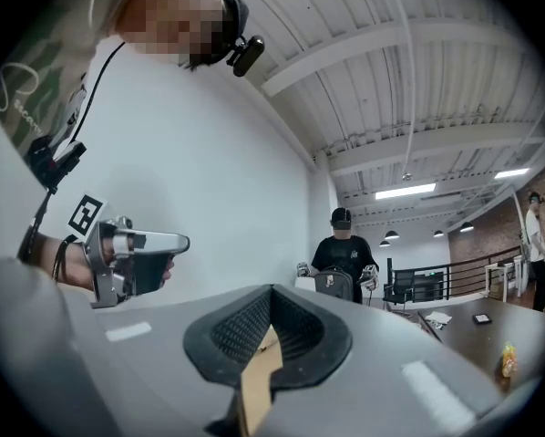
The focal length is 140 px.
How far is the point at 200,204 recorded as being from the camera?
0.650 metres

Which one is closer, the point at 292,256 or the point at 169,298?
the point at 169,298

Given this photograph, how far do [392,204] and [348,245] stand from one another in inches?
161.87

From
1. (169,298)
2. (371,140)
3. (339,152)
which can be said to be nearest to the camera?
(169,298)

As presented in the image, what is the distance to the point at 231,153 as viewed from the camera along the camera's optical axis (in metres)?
0.854

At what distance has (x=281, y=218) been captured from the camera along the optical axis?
1.231 m

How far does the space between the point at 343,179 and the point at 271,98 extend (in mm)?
2361

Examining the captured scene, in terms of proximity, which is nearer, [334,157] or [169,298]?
[169,298]

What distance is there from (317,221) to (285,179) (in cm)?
74.6

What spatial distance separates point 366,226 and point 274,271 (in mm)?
5596

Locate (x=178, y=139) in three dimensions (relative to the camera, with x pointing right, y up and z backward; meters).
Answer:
(-0.479, 0.405, -0.563)

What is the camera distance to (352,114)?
143.2 cm

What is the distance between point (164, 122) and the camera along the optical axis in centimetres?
49.7

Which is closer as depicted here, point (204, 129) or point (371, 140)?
point (204, 129)

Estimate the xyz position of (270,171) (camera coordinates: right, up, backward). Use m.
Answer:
(-0.020, 0.425, -1.196)

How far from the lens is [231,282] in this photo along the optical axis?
2.388 feet

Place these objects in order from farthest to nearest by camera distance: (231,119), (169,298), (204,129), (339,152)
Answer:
1. (339,152)
2. (231,119)
3. (204,129)
4. (169,298)

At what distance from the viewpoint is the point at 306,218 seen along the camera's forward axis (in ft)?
5.634

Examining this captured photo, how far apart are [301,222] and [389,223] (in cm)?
509.2

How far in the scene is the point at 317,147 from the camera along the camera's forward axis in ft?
6.975

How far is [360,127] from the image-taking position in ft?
5.217

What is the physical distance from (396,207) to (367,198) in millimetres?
1462

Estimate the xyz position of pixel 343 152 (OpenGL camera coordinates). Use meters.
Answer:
(1.210, 1.126, -2.085)
